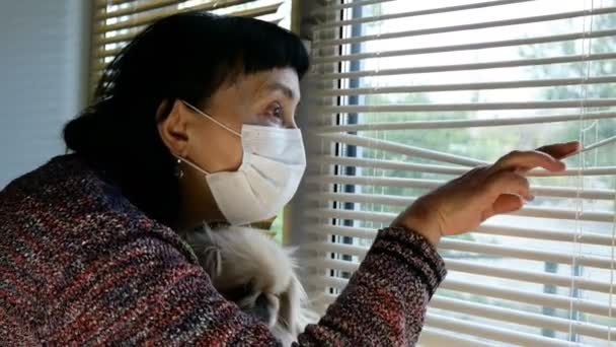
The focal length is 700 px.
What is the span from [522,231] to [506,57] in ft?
0.89

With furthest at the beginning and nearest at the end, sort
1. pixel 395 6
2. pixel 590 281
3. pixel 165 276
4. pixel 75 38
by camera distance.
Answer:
1. pixel 75 38
2. pixel 395 6
3. pixel 590 281
4. pixel 165 276

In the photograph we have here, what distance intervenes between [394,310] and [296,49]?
479 millimetres

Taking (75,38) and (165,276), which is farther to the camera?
(75,38)

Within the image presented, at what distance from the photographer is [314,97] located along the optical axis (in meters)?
1.33

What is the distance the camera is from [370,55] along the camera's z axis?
1231 millimetres

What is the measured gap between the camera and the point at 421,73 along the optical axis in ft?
3.81

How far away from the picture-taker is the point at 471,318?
1116 millimetres

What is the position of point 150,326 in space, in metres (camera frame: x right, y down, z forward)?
(-0.16, 0.15, 0.69)

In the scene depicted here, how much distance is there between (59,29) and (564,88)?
1.37m

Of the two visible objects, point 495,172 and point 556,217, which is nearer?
point 495,172

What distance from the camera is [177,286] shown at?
709 millimetres

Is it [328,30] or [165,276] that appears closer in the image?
[165,276]

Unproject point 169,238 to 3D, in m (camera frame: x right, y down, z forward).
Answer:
(-0.15, 0.07, 0.76)

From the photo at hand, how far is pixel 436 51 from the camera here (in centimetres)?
113

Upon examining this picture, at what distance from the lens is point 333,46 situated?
131 centimetres

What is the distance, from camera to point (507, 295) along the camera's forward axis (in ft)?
3.46

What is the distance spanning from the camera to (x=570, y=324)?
99cm

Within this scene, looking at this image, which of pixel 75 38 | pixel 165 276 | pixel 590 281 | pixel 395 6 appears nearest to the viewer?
pixel 165 276

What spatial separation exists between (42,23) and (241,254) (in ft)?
3.78

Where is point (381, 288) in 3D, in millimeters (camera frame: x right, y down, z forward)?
(77, 121, 732)

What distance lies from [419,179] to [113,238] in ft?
1.97

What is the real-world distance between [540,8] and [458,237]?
0.38 metres
